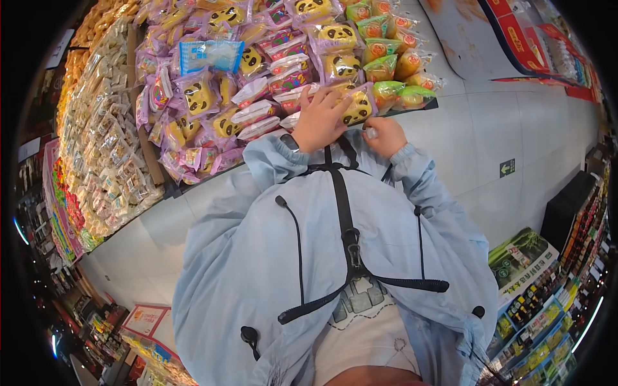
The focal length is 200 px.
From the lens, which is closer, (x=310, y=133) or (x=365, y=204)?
(x=365, y=204)

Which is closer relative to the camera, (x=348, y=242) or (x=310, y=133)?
(x=348, y=242)

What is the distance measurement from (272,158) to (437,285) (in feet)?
0.918

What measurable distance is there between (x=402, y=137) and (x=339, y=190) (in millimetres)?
227

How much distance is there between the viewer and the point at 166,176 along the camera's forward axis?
0.477 meters

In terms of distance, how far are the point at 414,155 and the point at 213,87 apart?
0.493 metres

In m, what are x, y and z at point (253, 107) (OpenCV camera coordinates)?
(-0.148, -0.206, 0.383)

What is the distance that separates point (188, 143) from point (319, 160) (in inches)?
15.57

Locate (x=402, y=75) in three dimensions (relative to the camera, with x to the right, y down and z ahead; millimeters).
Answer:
(202, -312, 390)

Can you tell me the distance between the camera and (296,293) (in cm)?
15.8

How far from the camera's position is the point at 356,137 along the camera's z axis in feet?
1.705

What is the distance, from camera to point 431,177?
347 millimetres

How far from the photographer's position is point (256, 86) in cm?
37.5

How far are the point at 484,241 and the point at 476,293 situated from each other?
0.151 m

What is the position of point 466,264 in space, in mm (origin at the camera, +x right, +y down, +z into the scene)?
(179, 77, 186)

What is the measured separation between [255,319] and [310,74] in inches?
19.90

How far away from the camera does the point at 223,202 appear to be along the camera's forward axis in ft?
0.991

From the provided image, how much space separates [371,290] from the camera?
167mm

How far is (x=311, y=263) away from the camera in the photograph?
179 mm

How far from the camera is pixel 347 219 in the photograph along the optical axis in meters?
0.215

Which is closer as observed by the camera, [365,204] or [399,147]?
[365,204]
